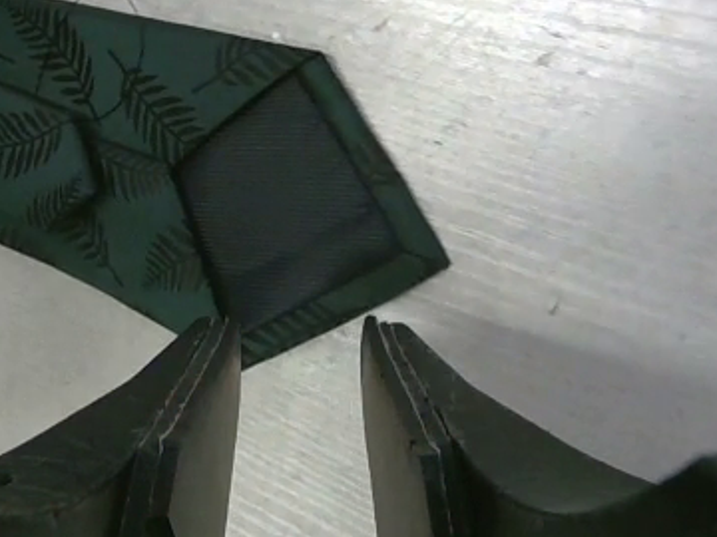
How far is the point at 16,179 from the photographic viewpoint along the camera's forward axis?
207mm

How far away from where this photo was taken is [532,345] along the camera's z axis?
0.568ft

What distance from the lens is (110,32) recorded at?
0.190m

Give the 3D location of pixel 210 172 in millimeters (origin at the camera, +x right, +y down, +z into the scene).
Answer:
(-36, -24, 189)

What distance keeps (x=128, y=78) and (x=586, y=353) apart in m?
0.125

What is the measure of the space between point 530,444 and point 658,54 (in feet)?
0.322

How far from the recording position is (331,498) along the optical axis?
0.199m

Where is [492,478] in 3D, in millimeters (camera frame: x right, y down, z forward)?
(12, 19, 73)

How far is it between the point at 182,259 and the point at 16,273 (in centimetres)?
6.4

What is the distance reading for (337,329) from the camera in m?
0.190

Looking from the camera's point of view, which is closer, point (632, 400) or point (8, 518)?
point (8, 518)

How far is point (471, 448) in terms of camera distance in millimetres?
84

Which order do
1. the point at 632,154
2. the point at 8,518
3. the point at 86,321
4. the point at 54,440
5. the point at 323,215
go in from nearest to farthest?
the point at 8,518 → the point at 54,440 → the point at 632,154 → the point at 323,215 → the point at 86,321

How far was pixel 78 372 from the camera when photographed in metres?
0.223

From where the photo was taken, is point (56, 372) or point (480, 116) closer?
point (480, 116)

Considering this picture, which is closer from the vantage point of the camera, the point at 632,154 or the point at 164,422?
the point at 164,422

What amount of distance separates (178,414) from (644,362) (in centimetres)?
10.7

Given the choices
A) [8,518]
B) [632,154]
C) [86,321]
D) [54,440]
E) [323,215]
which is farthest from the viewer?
[86,321]

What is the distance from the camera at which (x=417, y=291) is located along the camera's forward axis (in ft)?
0.592

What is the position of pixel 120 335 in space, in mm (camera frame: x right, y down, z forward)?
(-66, 18, 215)

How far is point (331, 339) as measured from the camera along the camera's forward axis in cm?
19.1

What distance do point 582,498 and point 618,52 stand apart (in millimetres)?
113

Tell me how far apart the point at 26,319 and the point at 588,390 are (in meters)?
0.157
